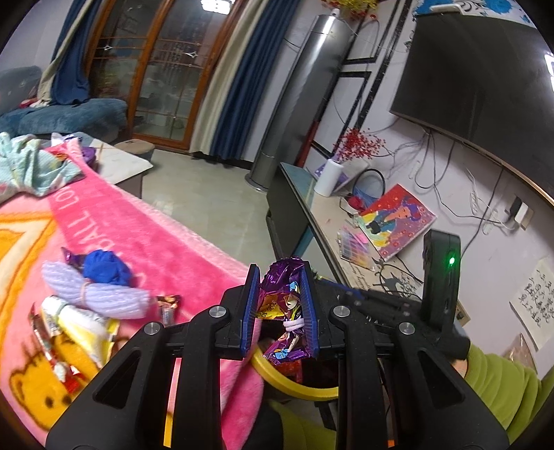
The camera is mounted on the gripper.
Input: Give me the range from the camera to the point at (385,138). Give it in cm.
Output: The camera is 107.6cm from the point at (385,138).
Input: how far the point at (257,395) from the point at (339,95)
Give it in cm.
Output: I'd say 203.9cm.
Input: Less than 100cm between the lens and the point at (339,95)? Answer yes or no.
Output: no
